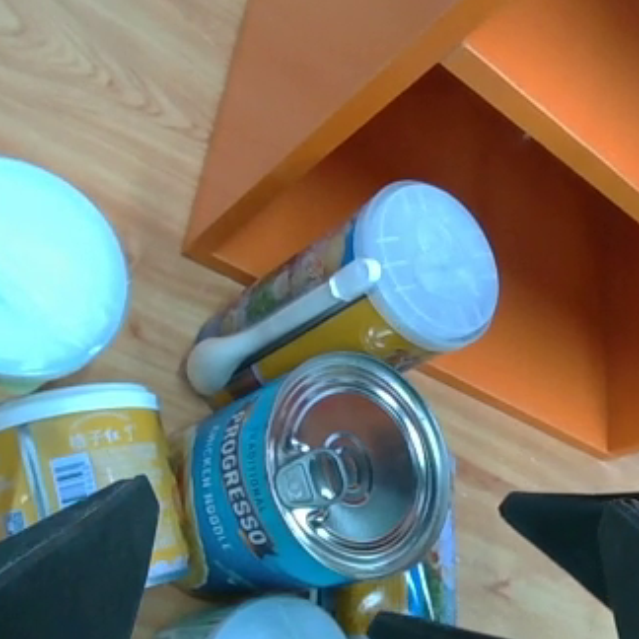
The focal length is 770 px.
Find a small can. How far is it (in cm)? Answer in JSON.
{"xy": [314, 484], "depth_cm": 27.1}
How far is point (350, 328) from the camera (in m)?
0.287
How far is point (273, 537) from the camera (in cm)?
26.5
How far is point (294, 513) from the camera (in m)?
0.263
